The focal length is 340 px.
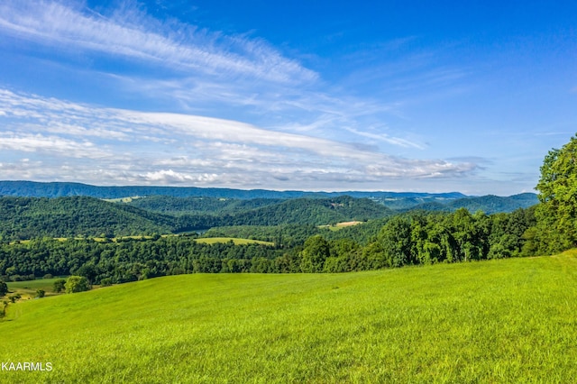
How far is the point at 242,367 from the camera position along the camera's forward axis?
905cm

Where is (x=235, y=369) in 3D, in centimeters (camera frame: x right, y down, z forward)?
(-140, 470, 894)

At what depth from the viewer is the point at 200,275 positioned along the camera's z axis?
6894cm

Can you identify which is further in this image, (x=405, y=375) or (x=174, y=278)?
(x=174, y=278)

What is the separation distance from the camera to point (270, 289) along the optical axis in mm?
39250

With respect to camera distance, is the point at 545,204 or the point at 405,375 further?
the point at 545,204

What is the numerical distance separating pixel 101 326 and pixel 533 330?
89.7 feet

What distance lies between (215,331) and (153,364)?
3887 millimetres

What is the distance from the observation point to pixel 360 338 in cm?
1083

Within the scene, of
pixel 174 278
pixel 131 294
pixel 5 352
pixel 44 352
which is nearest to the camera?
pixel 44 352

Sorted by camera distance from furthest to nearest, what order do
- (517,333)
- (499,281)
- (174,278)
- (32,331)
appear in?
(174,278) → (32,331) → (499,281) → (517,333)

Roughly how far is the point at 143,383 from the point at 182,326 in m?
7.99

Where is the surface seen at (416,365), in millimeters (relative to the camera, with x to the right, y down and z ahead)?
(3191, 4311, 8359)

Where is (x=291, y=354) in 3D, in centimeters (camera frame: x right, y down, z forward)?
(9, 470, 973)

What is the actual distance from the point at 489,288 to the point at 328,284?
60.3 feet

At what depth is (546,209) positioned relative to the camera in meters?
41.8

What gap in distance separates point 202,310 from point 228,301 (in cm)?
606

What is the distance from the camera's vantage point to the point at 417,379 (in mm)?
7594

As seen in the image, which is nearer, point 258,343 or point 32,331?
point 258,343

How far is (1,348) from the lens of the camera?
20.5 m

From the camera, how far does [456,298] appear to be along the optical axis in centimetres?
1580

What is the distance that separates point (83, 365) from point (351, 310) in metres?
10.5

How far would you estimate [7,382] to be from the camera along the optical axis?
9227mm
